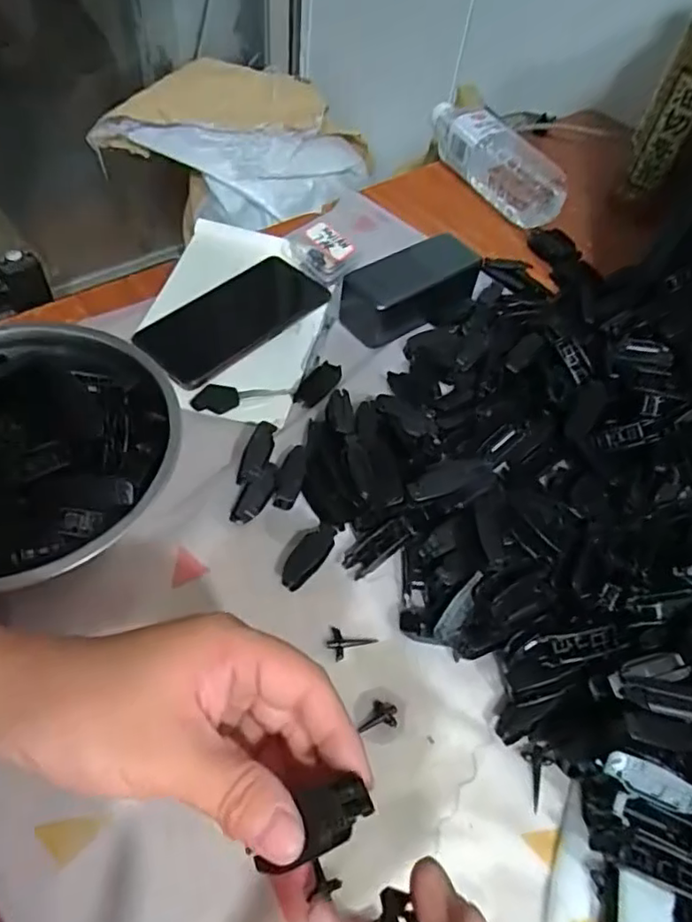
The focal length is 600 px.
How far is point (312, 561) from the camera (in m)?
0.398
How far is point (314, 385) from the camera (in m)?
0.488
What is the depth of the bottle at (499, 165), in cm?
66.8
